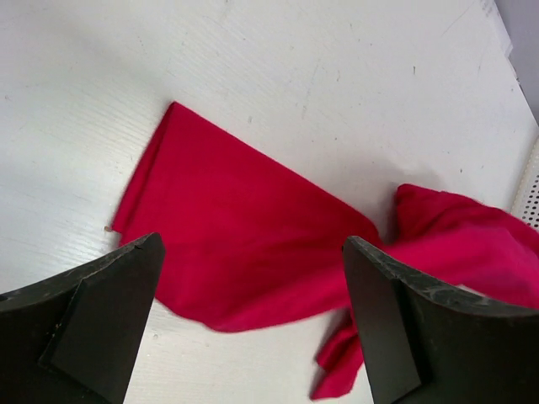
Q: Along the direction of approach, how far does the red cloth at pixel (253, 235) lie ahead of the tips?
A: Approx. 10.1 centimeters.
